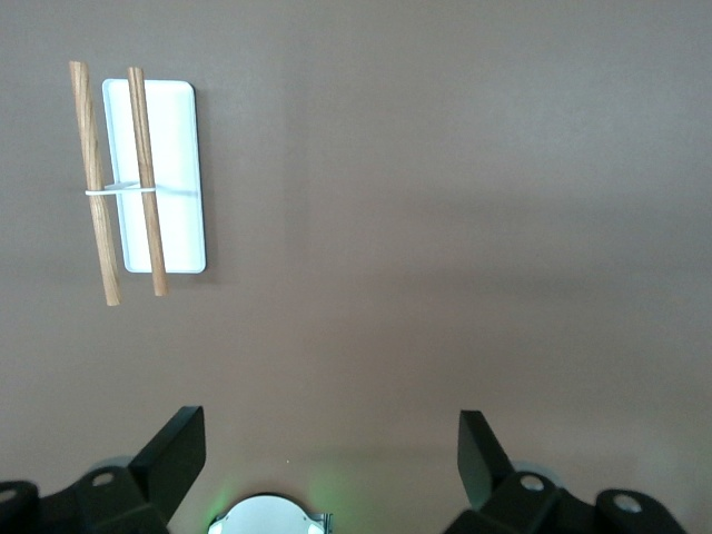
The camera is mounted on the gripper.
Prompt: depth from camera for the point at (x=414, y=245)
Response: 595 mm

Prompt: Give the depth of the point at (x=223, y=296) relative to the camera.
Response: 599 mm

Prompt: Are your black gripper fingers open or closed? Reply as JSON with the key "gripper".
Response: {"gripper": "open"}

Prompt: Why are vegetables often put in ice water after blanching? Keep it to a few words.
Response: To stop them cooking further

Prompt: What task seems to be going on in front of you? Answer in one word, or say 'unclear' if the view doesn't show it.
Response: Unclear

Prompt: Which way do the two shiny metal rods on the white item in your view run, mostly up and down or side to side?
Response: The rods look wooden rather than metal, and they run mostly up and down in the view.

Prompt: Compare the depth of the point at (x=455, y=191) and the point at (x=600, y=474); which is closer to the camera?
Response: the point at (x=455, y=191)

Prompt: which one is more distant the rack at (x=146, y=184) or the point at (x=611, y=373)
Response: the point at (x=611, y=373)

